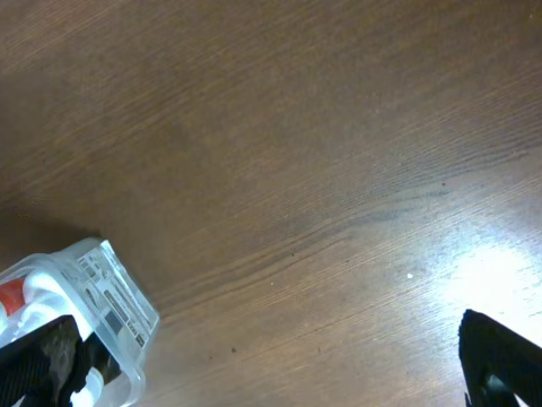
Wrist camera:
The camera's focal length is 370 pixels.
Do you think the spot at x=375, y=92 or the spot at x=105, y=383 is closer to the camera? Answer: The spot at x=105, y=383, I think.
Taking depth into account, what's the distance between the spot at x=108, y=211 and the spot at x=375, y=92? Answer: Roughly 26.6 cm.
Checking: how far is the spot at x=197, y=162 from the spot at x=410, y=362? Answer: My estimate is 29.1 cm.
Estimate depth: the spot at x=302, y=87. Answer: The spot at x=302, y=87 sits about 32.0 cm away.
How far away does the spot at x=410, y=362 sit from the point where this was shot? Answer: 37.5 cm, roughly.
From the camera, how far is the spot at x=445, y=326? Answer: Somewhere near 36.8 cm.
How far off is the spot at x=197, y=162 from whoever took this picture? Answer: I'd say 33.1 cm.
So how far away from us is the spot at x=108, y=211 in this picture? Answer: Maybe 33.9 cm.
